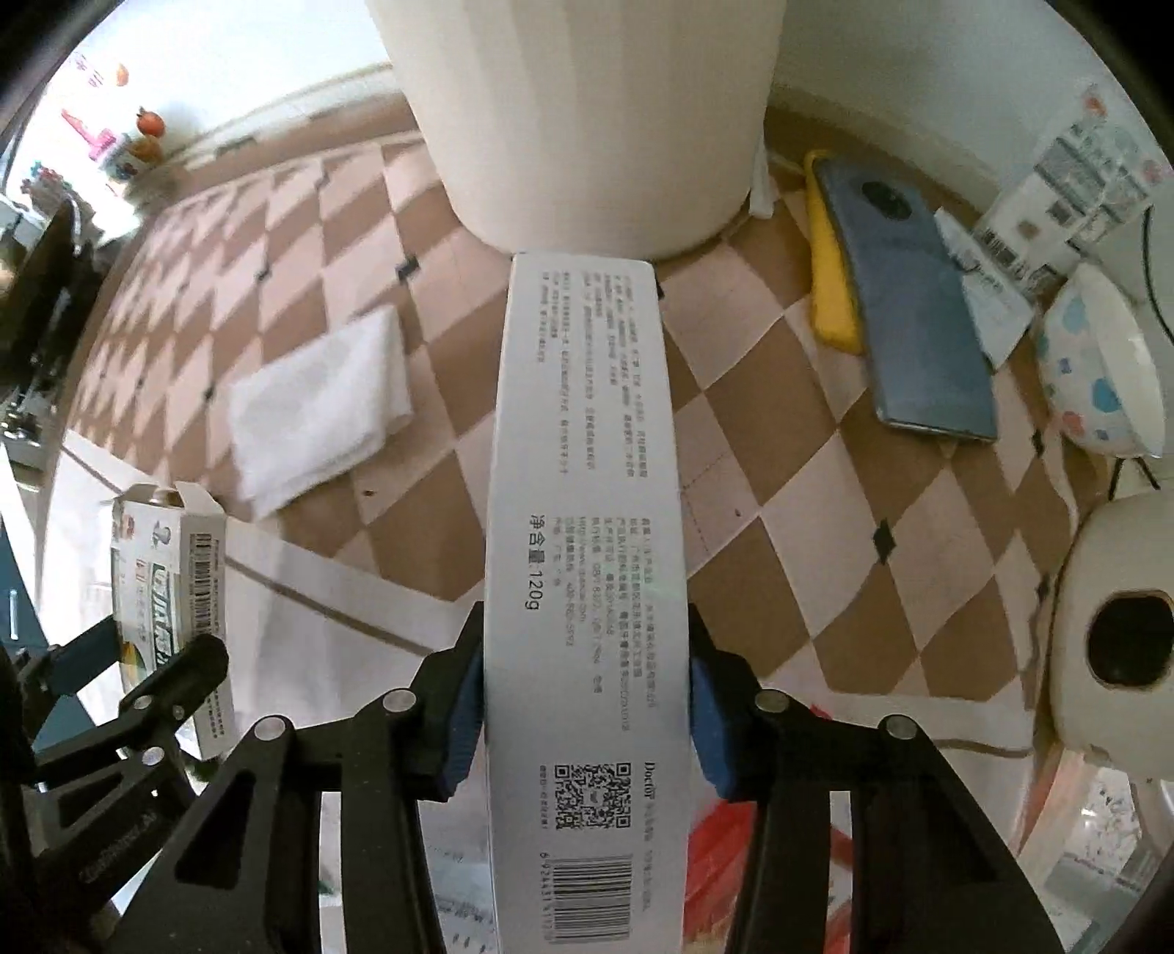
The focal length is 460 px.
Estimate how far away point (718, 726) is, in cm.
7.6
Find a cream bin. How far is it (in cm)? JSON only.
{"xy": [588, 111], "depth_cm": 10.0}
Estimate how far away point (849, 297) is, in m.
0.175
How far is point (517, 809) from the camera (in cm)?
8.3
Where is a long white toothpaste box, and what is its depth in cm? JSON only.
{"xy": [588, 544], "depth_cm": 10.4}
